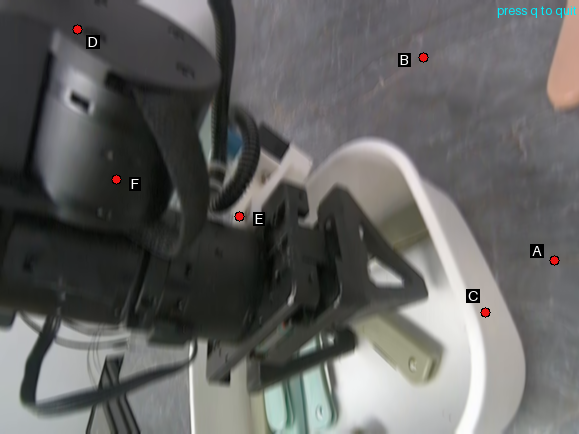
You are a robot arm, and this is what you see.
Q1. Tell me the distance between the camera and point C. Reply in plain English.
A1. Point C lies at roughly 0.174 m from the camera.

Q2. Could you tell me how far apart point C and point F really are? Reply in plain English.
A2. The 3D distance between point C and point F comes to 0.150 m.

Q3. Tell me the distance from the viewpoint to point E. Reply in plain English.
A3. By my estimate, point E is 0.225 m from the camera.

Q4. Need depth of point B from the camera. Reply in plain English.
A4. Point B lies at roughly 0.301 m from the camera.

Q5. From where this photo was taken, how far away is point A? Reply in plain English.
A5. Looking through the camera, point A is about 0.202 m away.

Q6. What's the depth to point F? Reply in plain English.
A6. The distance from the camera to point F is 0.136 m.

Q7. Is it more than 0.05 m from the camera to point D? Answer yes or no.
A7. Yes.

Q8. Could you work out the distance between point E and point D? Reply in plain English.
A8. Measured in 3D, the distance from point E to point D is 0.120 m.

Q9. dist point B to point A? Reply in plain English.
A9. From point B to point A it is 0.164 m.

